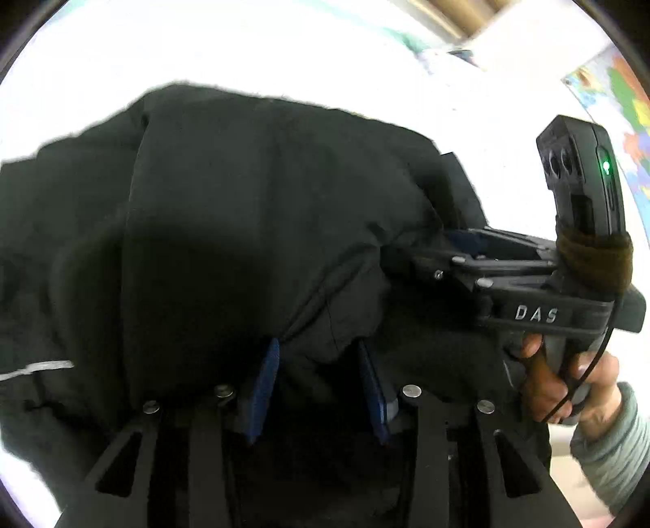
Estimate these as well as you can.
[request] Is the spot at pixel (324,61) further back in the scene than the spot at pixel (329,355)? Yes or no?
[reply] Yes.
[request] Along the viewing direction, how far away is the spot at pixel (241,323)? In centimetres, please. Number only.
[reply] 10.7
[request] depth of the spot at pixel (407,66)
In centimetres, please. Number only.
[reply] 46.2
[request] What's the depth of the spot at pixel (388,70) in this frame? In centimetres, please. Number only.
[reply] 40.0
[request] What's the spatial distance between the spot at pixel (324,61) and the spot at pixel (407,66)? In centimetres, please. Number only.
[reply] 33.6
[request] What distance is there between the spot at pixel (166,322) and the spot at pixel (329,355)? In centimetres, please. Number only.
[reply] 8.2
[request] Report the depth value at the spot at pixel (166,322). In centimetres, please. Number only.
[reply] 9.0
[request] How far is the spot at pixel (144,213) from me, looking through this camera? In centimetres, please. Number only.
[reply] 9.0
